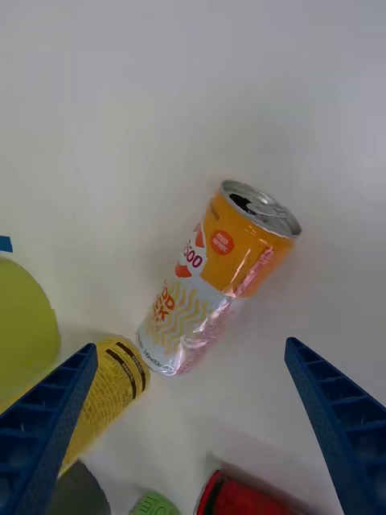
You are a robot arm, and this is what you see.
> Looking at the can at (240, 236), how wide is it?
4.5 centimetres
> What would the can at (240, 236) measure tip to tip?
13.6 centimetres
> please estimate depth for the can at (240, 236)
15.9 centimetres
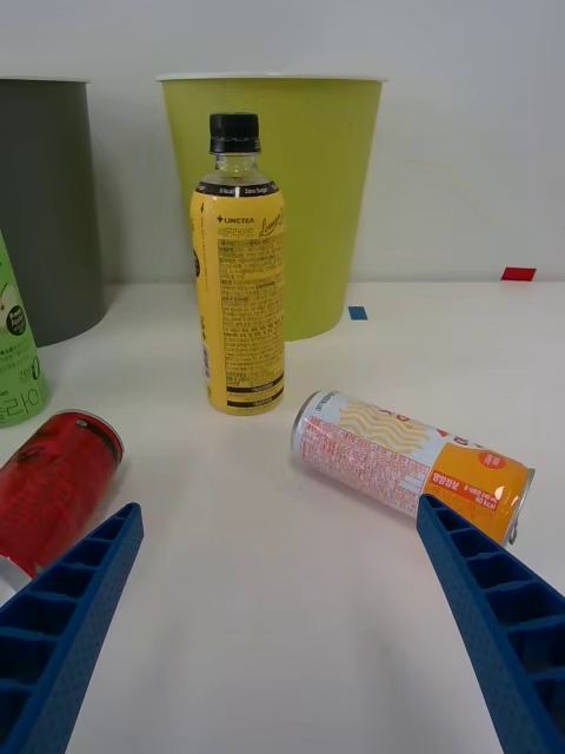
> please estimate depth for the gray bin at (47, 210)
41.1 centimetres
